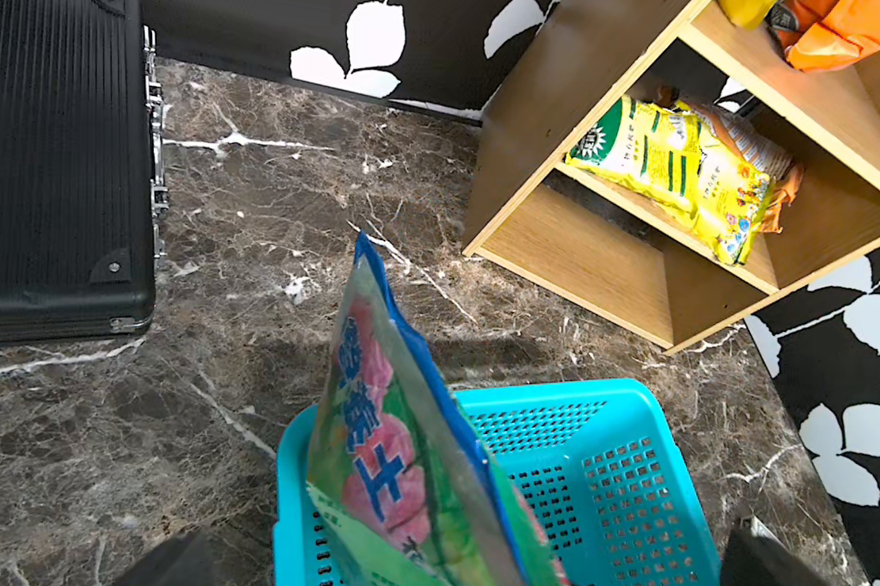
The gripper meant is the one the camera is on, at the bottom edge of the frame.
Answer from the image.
Where do I need to move, side to side and up and down, to be pointing at the teal-and-orange fertilizer bag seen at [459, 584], in m?
left 0.004 / down 0.103
How far is the teal-and-orange fertilizer bag from where the picture was taken, in m? Just the number.
0.199
